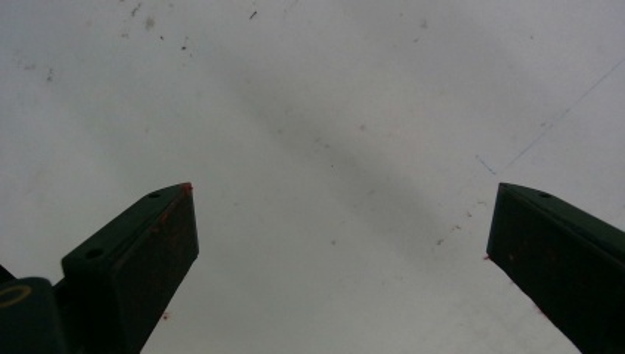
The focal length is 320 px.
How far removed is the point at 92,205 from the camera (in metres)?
0.286

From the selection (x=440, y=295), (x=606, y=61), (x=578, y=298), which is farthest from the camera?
(x=440, y=295)

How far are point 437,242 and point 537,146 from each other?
97 millimetres

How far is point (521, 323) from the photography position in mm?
248

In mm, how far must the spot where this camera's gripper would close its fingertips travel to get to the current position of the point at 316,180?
138

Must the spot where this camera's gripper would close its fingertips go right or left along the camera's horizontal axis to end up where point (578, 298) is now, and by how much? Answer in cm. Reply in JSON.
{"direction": "right", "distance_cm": 4.5}

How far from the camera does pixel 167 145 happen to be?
264mm

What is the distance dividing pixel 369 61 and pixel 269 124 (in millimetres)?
87

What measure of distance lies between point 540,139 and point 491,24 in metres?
0.085

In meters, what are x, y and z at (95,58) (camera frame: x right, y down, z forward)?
(-0.176, -0.096, 0.258)

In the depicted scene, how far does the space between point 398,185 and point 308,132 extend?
0.258 feet

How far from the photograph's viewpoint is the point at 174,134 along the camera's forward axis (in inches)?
10.26

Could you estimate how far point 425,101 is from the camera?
226mm

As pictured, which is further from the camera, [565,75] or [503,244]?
[565,75]

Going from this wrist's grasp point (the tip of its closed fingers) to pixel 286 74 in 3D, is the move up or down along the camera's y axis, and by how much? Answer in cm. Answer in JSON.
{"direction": "up", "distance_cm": 8.2}

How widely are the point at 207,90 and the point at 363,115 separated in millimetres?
122

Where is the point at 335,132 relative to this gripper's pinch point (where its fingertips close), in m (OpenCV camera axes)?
(0.009, -0.040, 0.128)

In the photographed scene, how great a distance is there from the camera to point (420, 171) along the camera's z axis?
9.31 inches

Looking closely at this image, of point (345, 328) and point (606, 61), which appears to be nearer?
point (606, 61)

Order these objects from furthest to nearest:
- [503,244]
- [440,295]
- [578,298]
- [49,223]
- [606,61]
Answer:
1. [49,223]
2. [440,295]
3. [606,61]
4. [503,244]
5. [578,298]

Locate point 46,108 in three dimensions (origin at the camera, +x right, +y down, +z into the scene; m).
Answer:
(-0.228, -0.059, 0.273)

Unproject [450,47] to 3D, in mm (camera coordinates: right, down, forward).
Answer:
(94, -87, 216)

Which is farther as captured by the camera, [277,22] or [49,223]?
[49,223]

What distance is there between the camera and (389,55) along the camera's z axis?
223 mm

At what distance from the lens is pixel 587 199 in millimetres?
222

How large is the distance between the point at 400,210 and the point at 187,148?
0.578 feet

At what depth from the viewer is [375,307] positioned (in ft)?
0.867
